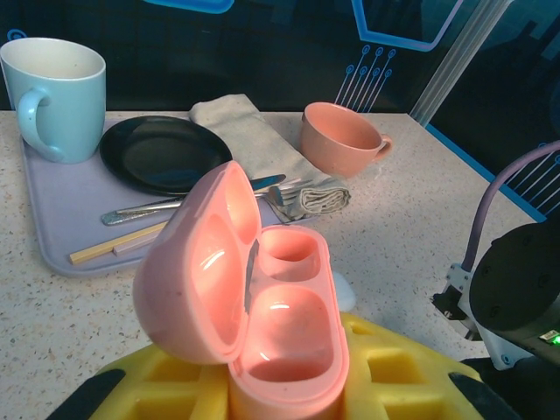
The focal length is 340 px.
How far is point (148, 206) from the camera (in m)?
0.346
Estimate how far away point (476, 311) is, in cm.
17.1
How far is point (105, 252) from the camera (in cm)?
30.3
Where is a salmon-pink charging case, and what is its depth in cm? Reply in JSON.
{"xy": [234, 292], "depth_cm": 6.9}
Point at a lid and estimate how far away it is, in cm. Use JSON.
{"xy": [195, 270], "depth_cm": 5.5}
